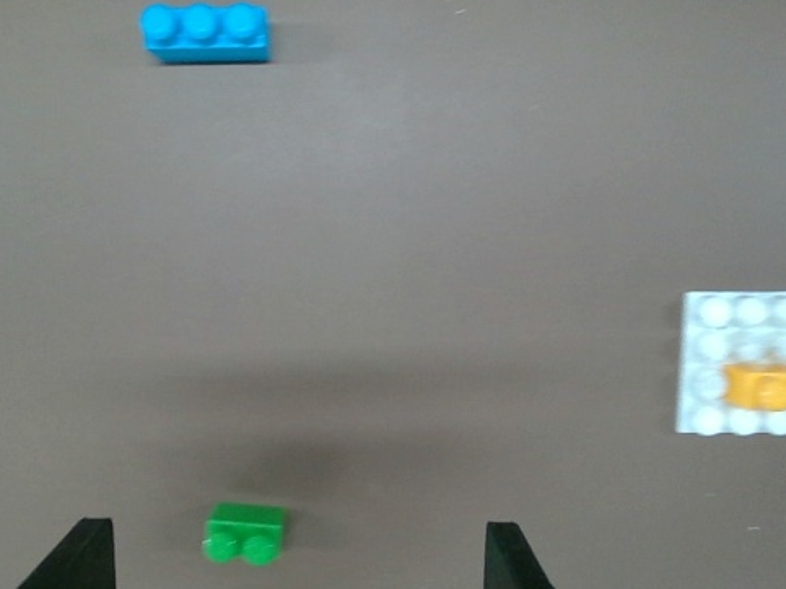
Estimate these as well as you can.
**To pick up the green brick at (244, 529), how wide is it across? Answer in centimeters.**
Somewhere near 4.8 centimeters.

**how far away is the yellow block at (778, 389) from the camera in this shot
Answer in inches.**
Roughly 20.2 inches.

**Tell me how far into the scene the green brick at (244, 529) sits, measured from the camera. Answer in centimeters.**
I'd say 53.5 centimeters.

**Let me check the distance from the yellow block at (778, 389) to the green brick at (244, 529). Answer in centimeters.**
Around 45.8 centimeters.

